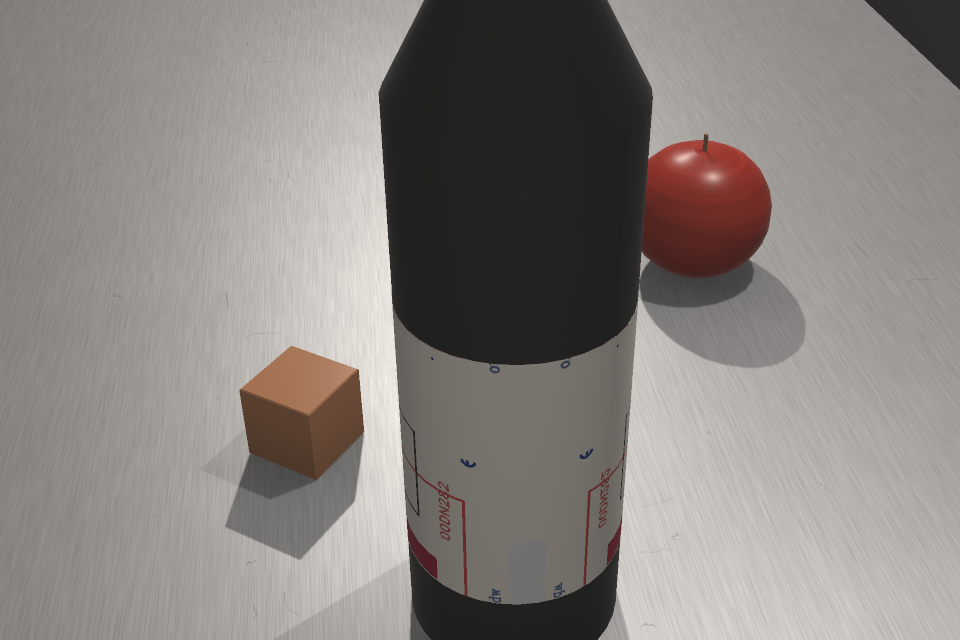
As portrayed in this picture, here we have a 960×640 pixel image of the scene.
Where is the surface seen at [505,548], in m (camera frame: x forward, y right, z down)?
(0.450, 0.009, 0.084)

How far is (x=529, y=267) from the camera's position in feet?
1.245

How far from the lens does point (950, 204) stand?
791 mm

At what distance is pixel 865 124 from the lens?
0.888 metres

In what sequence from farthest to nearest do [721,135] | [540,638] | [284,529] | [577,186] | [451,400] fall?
[721,135]
[284,529]
[540,638]
[451,400]
[577,186]

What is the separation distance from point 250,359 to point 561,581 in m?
0.265

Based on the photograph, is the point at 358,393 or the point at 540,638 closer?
the point at 540,638

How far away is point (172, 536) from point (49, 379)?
0.148m

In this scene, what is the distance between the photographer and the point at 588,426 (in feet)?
1.399

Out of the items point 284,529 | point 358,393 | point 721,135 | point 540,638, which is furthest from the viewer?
point 721,135

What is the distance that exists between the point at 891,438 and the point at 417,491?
0.269 m

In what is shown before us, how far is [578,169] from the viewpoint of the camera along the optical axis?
0.364 meters

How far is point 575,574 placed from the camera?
1.531ft

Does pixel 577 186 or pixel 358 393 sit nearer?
pixel 577 186

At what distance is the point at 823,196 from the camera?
802mm

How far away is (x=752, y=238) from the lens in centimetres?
68.8

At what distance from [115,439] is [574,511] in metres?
0.273

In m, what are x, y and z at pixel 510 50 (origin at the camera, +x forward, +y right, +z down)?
(0.353, 0.009, -0.078)

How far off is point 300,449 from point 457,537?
0.146m

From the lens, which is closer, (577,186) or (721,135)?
(577,186)

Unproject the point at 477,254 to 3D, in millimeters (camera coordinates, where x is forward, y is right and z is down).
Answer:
(379, -1, -20)

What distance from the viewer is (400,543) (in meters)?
0.550
